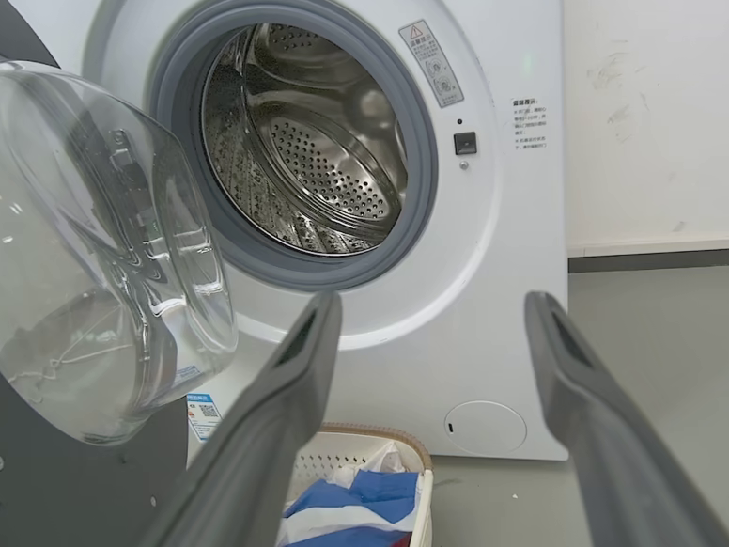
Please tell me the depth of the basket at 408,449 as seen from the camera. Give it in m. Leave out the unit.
0.573
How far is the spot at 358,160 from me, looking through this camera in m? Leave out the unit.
0.914
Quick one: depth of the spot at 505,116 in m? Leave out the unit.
0.425
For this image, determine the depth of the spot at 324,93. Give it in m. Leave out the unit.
0.877
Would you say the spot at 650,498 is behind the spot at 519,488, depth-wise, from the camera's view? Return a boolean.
False
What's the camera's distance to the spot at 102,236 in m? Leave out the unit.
0.333
